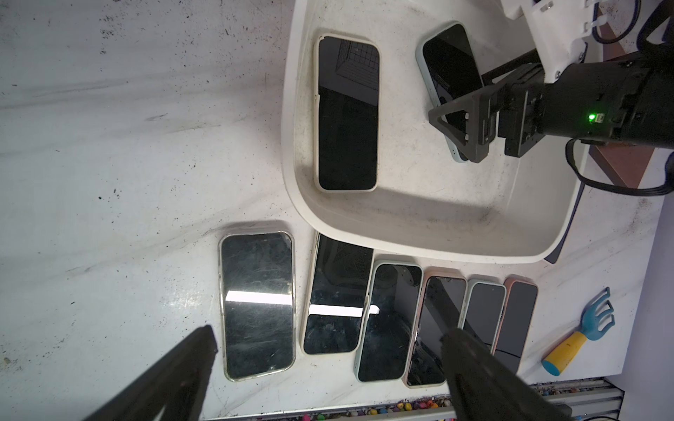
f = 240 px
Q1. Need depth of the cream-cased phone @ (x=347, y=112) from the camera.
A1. About 26 cm.

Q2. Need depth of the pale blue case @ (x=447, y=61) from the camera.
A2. About 29 cm.

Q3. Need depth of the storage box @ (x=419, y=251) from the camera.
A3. About 22 cm.

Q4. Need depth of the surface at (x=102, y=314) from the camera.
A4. About 22 cm.

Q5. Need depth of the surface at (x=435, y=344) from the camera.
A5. About 34 cm.

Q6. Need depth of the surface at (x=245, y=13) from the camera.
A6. About 23 cm.

